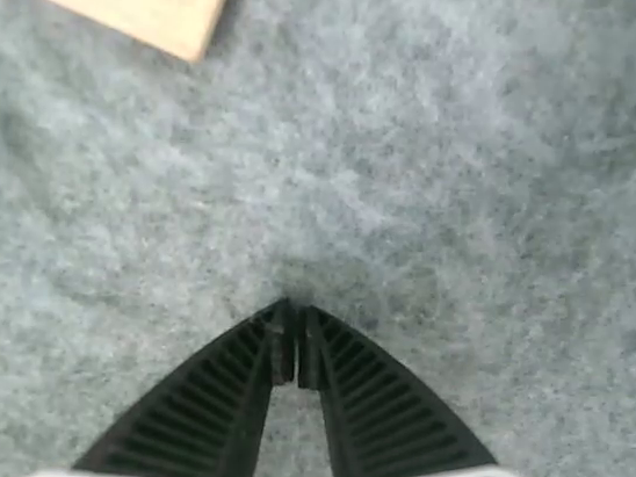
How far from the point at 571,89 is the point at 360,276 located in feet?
0.194

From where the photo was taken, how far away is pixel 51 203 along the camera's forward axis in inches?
4.31

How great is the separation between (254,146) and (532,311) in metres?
0.074

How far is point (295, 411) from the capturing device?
0.412ft

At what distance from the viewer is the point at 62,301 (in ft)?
0.381

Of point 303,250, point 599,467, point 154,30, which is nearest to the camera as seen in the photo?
point 154,30

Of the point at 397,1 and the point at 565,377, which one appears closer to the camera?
the point at 397,1

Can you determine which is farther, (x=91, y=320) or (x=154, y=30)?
(x=91, y=320)

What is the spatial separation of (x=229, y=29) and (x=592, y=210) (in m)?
0.086

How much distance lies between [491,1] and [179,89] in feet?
0.209

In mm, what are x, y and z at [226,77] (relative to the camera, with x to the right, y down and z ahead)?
(-18, -32, 104)

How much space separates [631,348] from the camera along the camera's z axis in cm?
12.5

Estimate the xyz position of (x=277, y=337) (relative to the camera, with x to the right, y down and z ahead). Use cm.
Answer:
(-0.8, 2.0, 10.5)

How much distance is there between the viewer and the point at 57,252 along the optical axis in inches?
4.44

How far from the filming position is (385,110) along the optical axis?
4.21 inches

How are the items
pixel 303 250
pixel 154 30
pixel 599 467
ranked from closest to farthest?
pixel 154 30
pixel 303 250
pixel 599 467

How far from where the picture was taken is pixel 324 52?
4.06 inches

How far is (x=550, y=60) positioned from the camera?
0.105m

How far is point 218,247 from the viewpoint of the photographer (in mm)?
114

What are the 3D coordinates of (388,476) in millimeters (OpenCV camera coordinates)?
(11, 36, 79)

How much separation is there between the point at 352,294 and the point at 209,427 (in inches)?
1.70

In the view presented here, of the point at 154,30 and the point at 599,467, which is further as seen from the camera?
the point at 599,467

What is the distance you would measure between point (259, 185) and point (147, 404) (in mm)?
47
